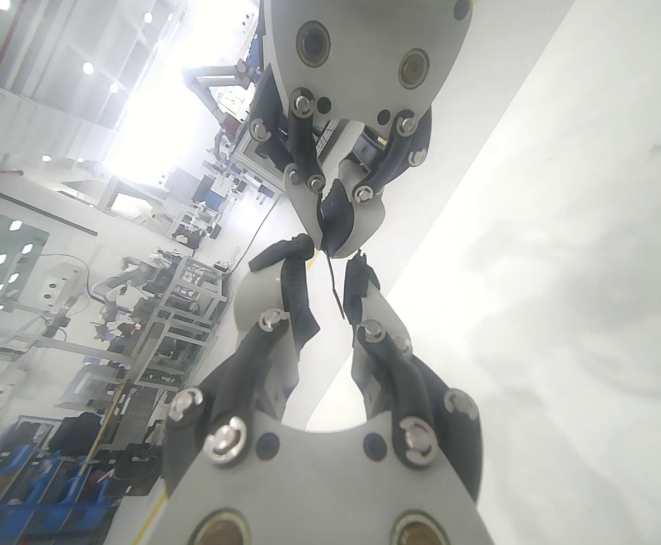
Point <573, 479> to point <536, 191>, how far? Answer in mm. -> 274 millimetres
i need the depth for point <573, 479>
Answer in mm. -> 186 millimetres
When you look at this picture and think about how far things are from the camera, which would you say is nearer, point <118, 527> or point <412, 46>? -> point <412, 46>
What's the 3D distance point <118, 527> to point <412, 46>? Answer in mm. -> 4985 millimetres
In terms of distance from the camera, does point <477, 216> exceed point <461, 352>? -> yep
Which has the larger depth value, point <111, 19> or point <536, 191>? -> point <111, 19>
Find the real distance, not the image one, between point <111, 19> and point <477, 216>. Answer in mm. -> 8648 millimetres
